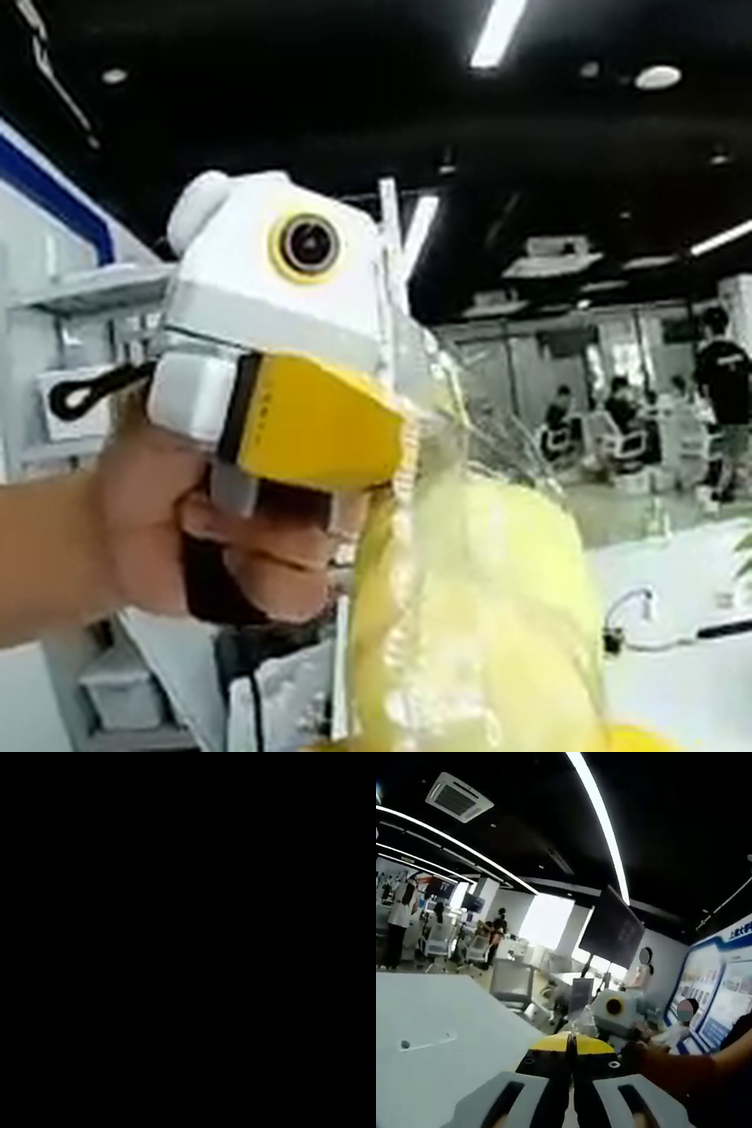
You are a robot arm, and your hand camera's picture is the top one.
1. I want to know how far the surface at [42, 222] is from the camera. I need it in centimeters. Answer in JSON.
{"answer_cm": 281.1}
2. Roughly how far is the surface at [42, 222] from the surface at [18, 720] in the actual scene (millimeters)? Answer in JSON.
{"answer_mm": 2002}
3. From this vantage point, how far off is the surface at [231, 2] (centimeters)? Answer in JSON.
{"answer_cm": 242.7}
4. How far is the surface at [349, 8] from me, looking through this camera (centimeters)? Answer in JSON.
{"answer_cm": 258.0}
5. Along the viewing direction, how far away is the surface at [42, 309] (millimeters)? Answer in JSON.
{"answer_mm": 2658}
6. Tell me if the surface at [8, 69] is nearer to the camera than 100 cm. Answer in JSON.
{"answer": false}
